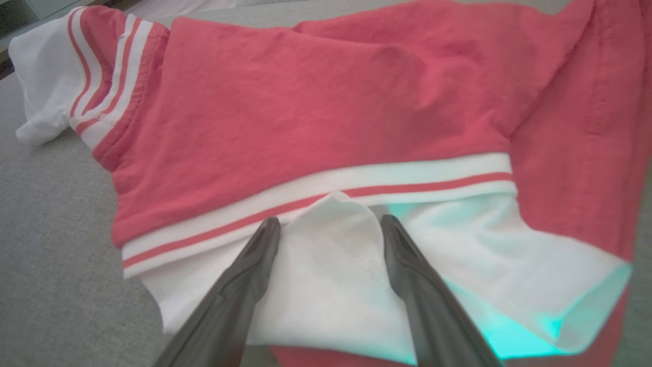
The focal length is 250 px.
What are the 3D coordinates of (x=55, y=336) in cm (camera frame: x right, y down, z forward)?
(-12.4, 6.0, 10.7)

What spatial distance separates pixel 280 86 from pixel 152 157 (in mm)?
74

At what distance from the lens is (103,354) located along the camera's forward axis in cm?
10.0

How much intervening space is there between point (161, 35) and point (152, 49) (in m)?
0.010

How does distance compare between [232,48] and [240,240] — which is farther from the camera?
[232,48]

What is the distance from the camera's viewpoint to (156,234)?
0.110 m

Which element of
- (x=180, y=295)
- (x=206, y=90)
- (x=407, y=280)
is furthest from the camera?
(x=206, y=90)

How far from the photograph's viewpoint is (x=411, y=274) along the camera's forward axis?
0.078 meters

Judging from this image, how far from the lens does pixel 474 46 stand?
0.386ft

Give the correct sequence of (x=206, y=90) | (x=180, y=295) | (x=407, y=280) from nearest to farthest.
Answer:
(x=407, y=280) → (x=180, y=295) → (x=206, y=90)

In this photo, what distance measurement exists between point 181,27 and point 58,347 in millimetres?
174

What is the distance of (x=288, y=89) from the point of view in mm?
121

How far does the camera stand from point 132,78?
145mm

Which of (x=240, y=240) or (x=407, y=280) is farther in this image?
(x=240, y=240)

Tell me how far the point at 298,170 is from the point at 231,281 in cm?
5.3

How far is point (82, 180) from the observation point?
14.8cm

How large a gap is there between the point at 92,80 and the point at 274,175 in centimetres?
16.4

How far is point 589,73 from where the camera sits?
11.6 cm

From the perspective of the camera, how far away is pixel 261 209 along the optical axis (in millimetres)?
109

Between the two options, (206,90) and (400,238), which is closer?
(400,238)

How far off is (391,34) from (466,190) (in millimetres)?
98

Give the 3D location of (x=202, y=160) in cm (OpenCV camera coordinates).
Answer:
(-5.9, -2.1, 11.8)

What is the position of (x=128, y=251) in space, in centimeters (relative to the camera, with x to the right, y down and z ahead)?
(-8.7, 2.1, 10.8)
